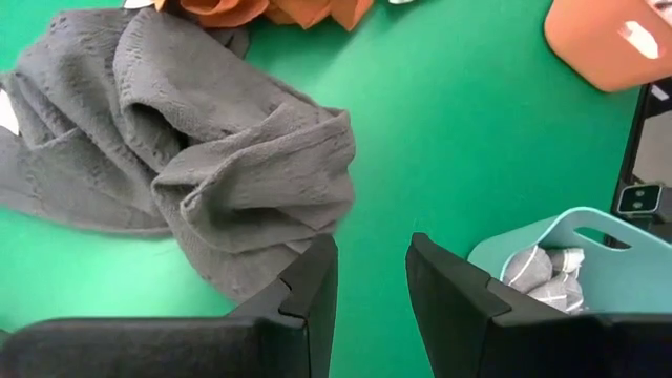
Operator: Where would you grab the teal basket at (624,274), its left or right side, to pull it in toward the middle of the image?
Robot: left
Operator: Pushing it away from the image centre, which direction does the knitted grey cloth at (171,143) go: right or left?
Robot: left
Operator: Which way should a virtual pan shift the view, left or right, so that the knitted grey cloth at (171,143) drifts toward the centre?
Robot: left
